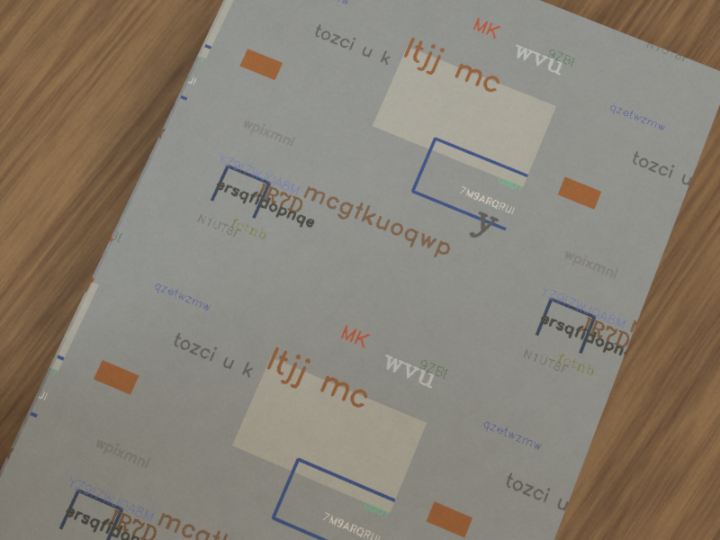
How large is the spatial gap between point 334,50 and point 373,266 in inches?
2.40

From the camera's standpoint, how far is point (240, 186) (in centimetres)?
33.5

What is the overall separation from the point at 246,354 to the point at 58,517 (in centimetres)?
6.2

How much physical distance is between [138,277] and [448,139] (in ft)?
0.30

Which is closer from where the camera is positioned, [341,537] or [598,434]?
[341,537]

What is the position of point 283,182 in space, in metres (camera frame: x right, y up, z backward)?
(-0.020, 0.023, -0.336)

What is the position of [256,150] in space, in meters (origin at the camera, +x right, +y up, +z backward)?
(-0.028, 0.032, -0.337)

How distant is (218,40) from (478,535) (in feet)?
0.49

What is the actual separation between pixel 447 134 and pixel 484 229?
2.8 cm

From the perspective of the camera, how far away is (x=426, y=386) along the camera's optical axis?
12.79 inches

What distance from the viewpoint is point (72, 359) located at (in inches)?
12.82

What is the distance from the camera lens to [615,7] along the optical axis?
1.210ft

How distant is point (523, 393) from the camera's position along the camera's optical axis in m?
0.33

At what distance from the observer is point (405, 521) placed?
31.8 centimetres

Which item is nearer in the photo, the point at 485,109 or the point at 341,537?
the point at 341,537

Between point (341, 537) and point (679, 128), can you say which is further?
point (679, 128)

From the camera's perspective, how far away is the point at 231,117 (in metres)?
0.34

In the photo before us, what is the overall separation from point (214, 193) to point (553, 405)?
10.5 cm

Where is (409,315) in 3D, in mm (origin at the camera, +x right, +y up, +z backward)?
(13, -12, -329)

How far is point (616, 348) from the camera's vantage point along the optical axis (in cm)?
32.7

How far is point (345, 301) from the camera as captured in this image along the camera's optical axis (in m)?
0.33
